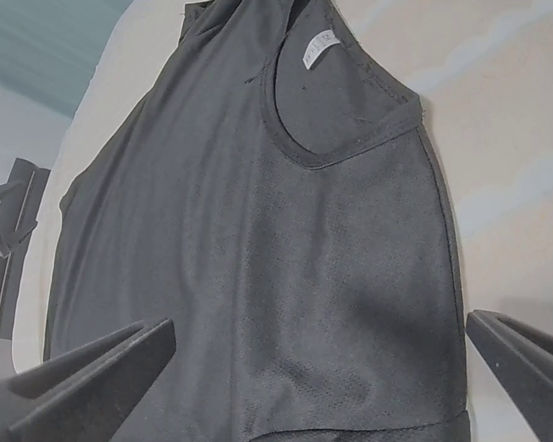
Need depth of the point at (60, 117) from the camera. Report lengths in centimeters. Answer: approximately 229.5 cm
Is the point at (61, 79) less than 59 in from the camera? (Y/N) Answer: N
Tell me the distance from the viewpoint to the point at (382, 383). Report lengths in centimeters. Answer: approximately 11.9 cm
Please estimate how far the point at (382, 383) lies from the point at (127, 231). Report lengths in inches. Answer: approximately 11.8 in
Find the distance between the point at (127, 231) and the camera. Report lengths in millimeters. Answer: approximately 335 mm
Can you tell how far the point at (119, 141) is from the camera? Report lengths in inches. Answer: approximately 17.5 in
